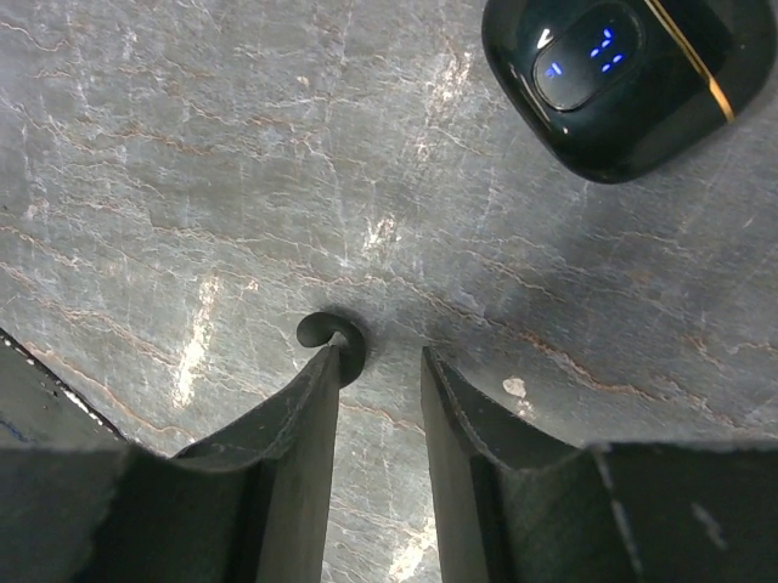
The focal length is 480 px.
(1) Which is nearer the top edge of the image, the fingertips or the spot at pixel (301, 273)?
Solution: The spot at pixel (301, 273) is closer to the top edge than the fingertips.
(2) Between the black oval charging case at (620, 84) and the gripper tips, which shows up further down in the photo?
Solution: In the photo, the gripper tips appear further down.
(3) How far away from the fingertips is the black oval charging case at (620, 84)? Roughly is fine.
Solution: 10 centimetres in a straight line.
